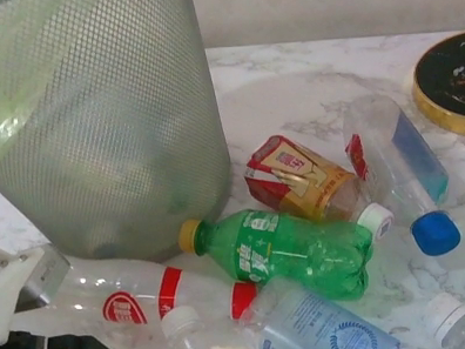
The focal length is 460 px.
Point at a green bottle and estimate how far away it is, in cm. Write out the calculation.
Position in the image: (257, 245)
Edge pixels: (180, 239), (365, 264)
Apparent size = √((365 - 180)² + (264 - 239)²) = 187 px
Physical size ≈ 15.5 cm
Distance = focal length × physical size / apparent size = 460 × 15.5 / 187 = 38.1 cm
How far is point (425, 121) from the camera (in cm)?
46.9
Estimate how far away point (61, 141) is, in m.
0.307
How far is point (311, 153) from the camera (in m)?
0.411
